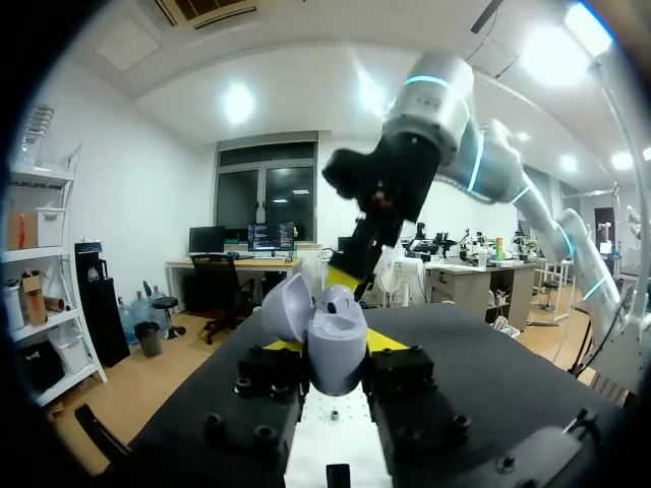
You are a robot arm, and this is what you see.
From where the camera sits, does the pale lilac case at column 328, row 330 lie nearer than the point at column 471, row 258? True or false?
True.
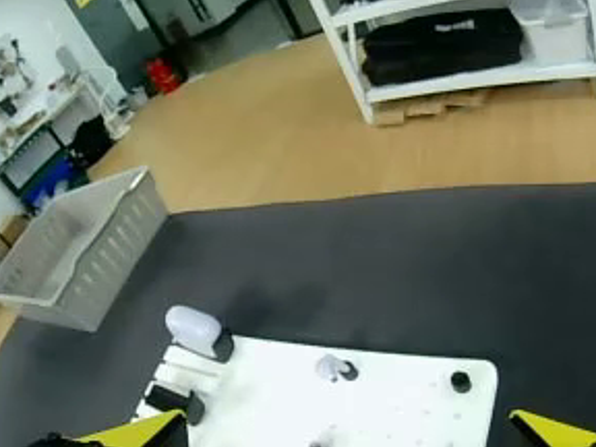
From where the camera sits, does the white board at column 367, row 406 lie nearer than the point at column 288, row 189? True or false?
True.
